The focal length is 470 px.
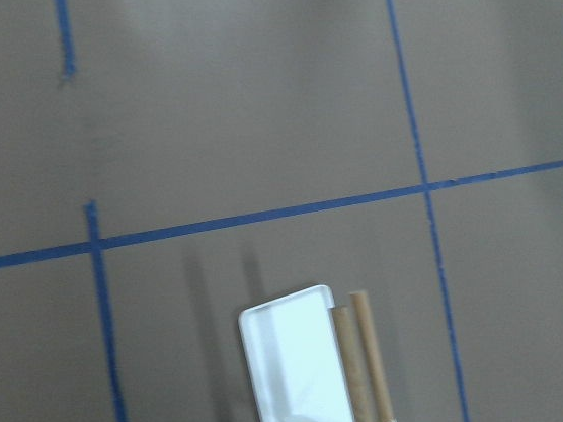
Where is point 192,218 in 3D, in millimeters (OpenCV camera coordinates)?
(-87, 7, 462)

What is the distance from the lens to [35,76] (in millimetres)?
413

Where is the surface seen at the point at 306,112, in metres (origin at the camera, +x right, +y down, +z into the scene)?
(0.028, -0.112, 0.542)

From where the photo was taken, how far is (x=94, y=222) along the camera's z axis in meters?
0.419

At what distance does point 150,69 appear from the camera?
0.463 meters

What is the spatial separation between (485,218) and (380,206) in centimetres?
18.2

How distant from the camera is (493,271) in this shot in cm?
65.0

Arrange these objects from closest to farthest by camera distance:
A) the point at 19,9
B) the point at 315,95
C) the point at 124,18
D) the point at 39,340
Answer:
the point at 39,340 → the point at 19,9 → the point at 124,18 → the point at 315,95

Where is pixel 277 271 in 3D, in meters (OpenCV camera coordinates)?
(-0.004, 0.065, 0.498)

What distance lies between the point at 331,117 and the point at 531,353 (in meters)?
0.440

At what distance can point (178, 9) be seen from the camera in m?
0.486

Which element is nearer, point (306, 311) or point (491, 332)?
point (306, 311)

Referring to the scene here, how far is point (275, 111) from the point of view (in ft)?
1.717

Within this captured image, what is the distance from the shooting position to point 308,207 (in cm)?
52.6

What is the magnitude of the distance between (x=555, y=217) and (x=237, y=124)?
528 millimetres

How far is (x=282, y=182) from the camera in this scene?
0.514 meters

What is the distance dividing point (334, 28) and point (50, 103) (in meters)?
0.338

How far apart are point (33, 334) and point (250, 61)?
0.344 meters

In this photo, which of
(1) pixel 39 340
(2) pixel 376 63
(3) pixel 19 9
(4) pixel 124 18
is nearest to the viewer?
(1) pixel 39 340

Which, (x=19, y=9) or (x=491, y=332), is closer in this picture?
(x=19, y=9)

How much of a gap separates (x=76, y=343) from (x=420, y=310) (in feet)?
1.291

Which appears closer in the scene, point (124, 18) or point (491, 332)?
point (124, 18)

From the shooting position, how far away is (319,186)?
53.6 cm
